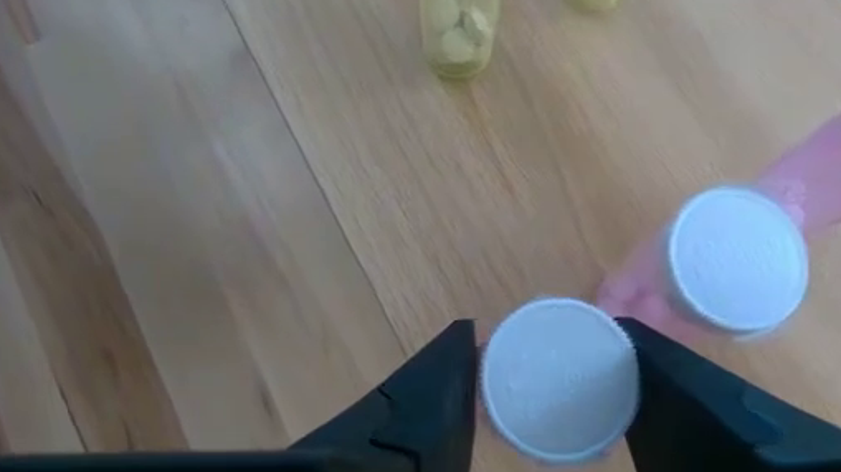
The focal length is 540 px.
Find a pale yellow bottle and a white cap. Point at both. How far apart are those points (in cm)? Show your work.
Pale yellow bottle: pixel (451, 58), depth ≈ 16.2 cm
White cap: pixel (559, 373), depth ≈ 8.9 cm
Offset in the image plane ≈ 8.2 cm
Depth offset = 16.2 - 8.9 = 7.3 cm
Total distance = √(offset in the image plane² + depth offset²) = √(8.2² + 7.3²) = 11.0 cm
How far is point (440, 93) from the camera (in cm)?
16.5
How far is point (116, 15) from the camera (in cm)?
31.6
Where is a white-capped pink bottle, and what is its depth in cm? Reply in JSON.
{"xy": [709, 281], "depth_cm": 9.2}
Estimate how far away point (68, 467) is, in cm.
3.5
